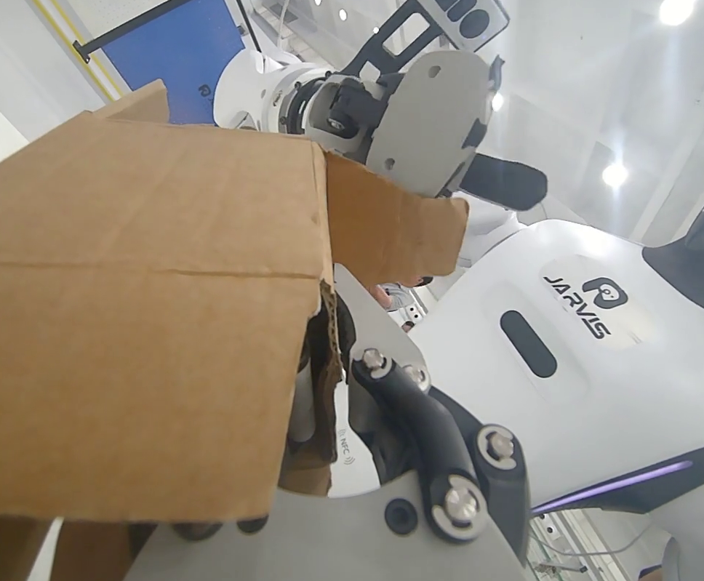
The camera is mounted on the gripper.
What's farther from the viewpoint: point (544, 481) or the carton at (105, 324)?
Point (544, 481)
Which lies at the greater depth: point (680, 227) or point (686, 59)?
Point (680, 227)
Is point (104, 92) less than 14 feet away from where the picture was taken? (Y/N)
Y
